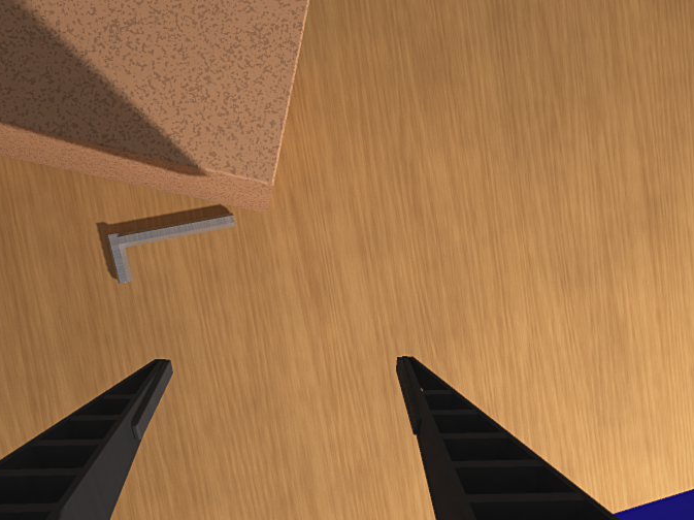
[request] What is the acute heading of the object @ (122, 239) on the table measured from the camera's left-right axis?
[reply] Approx. 12°
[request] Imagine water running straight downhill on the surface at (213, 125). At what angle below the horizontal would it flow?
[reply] Approx. 0°
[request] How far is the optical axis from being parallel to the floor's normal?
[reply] Approx. 13°
